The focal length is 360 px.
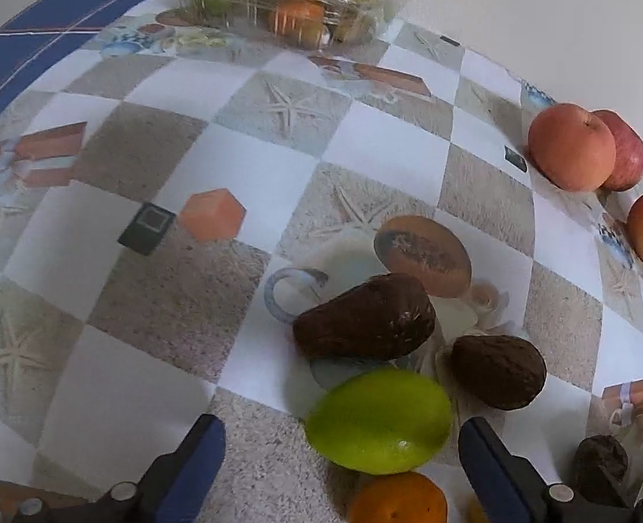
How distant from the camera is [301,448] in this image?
0.125 meters

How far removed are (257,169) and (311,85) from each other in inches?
3.30

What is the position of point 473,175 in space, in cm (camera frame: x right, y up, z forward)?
(9.3, 5.6, 20.5)

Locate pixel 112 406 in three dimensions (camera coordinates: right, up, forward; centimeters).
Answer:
(-8.5, -5.4, 11.7)

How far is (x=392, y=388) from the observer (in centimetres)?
11.2

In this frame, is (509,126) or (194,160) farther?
(509,126)

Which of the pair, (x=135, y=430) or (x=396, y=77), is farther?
(x=396, y=77)

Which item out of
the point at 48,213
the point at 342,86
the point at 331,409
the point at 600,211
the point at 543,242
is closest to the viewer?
the point at 331,409

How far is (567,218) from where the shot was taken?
0.699 ft

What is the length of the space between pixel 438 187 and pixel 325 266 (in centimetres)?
8.5

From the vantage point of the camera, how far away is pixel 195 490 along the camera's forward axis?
2.99 inches

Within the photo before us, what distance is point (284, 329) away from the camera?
145mm

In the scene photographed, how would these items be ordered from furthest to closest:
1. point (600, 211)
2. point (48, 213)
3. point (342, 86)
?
point (600, 211)
point (342, 86)
point (48, 213)

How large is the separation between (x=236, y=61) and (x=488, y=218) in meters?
0.196

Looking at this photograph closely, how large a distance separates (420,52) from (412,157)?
161 mm

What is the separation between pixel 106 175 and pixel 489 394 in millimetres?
214

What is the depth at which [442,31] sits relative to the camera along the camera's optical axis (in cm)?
30.4

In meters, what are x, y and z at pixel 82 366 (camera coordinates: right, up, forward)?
(-0.102, -0.039, 0.121)

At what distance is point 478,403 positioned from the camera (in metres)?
0.146

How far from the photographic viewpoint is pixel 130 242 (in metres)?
0.149

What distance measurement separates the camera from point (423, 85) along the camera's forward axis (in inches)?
9.88

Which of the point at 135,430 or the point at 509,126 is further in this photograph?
the point at 509,126

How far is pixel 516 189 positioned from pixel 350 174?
4.54 inches
